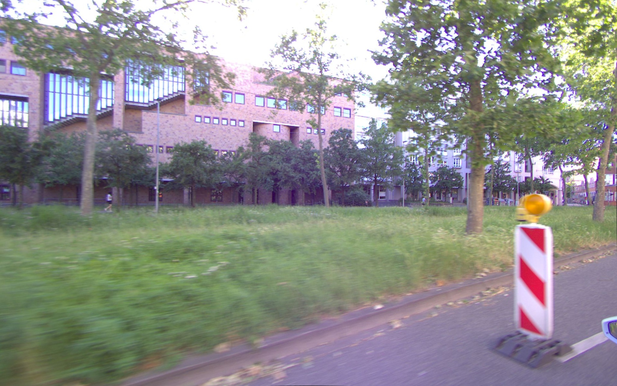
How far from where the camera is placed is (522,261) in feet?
10.7

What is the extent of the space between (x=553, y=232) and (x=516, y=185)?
216ft

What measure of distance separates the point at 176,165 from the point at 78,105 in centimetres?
2442

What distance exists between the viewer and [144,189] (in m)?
44.6

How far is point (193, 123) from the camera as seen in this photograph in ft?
144

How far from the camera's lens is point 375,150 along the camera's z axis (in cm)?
4025

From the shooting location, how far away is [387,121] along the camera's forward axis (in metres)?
7.51

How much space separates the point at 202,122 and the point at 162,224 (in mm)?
36756

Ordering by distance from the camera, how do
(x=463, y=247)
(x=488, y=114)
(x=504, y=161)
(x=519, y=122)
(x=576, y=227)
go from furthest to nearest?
1. (x=504, y=161)
2. (x=576, y=227)
3. (x=519, y=122)
4. (x=488, y=114)
5. (x=463, y=247)

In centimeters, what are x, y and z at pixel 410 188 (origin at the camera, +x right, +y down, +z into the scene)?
(1634, -112, 5186)

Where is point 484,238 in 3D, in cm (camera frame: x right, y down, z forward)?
(383, 92, 697)

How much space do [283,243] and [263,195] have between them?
140 ft

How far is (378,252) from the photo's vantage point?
512 centimetres

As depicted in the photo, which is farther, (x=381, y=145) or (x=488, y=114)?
(x=381, y=145)

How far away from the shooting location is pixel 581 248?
27.6ft

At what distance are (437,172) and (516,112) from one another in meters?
53.5

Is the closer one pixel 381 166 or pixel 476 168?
pixel 476 168

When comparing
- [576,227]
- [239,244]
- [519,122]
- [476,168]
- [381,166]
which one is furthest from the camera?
[381,166]

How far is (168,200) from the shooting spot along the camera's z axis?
45.9 metres

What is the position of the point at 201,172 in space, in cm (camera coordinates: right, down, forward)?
(-926, -181, 2664)

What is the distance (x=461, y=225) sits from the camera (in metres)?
9.60

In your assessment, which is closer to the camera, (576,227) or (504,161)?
(576,227)

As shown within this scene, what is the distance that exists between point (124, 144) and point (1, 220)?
1437 centimetres
